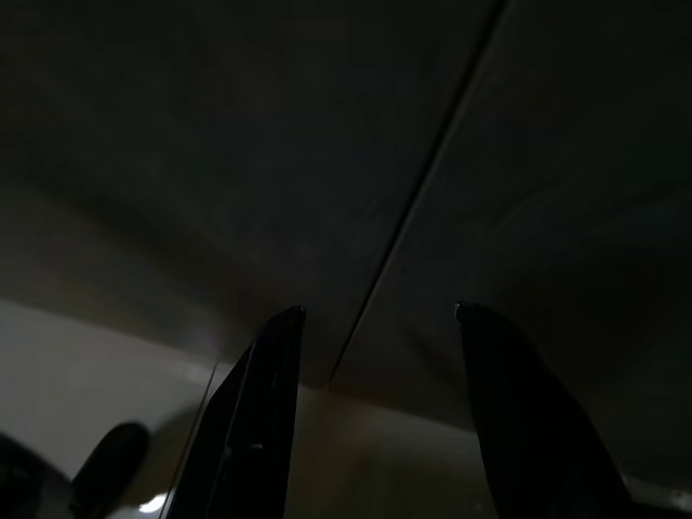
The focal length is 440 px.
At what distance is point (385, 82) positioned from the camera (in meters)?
0.10

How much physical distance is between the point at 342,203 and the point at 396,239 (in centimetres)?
2.3

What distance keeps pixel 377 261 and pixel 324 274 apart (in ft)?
0.14

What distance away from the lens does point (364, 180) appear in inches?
5.44

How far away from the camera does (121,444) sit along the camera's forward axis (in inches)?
22.56

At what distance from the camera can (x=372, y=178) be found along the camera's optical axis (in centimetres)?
13.7

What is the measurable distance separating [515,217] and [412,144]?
3.6 cm

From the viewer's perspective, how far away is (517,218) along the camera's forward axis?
0.12 meters

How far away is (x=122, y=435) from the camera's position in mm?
585

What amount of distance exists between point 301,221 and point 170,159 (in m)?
0.05

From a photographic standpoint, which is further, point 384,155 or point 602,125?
point 384,155

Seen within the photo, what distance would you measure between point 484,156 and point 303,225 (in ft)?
0.28

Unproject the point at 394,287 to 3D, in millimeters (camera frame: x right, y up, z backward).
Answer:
(22, -16, -195)

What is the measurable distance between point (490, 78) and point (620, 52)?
0.081 feet

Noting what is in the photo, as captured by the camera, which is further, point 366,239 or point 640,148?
point 366,239

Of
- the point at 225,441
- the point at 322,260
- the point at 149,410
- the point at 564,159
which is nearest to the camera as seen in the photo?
the point at 225,441

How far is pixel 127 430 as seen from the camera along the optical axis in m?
0.59

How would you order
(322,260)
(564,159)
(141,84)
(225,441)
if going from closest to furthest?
(225,441) → (564,159) → (141,84) → (322,260)

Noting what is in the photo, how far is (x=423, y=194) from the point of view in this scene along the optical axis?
129 millimetres

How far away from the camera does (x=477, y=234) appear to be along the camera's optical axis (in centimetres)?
13.7

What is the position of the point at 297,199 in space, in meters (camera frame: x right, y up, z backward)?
(-0.017, 0.019, -0.161)

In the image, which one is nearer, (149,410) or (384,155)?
(384,155)

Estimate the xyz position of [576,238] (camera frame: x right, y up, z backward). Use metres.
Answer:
(0.068, 0.003, -0.127)
